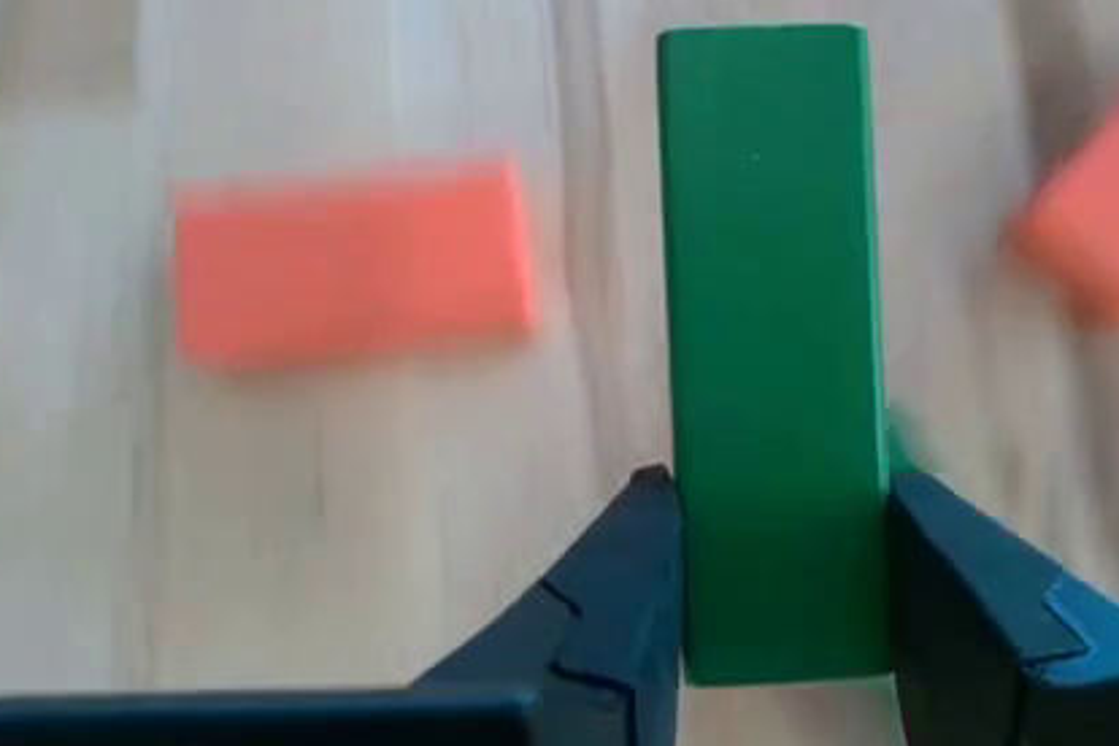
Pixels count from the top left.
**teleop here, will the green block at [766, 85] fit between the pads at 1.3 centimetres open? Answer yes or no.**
No

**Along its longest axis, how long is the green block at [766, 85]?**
Roughly 7.5 centimetres

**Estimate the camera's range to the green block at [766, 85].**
Roughly 10.2 centimetres

